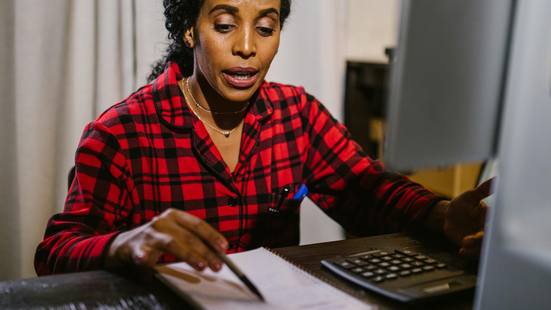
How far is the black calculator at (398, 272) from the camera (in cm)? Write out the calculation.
Endpoints: (322, 260), (476, 279)
True size ≈ 21.0 cm
Size in the image = √((476 − 322)² + (279 − 260)²) = 155 px
Focal length ≈ 550 px
Depth = focal length × true size ÷ size in the image = 550 × 21.0 ÷ 155 = 74.5 cm
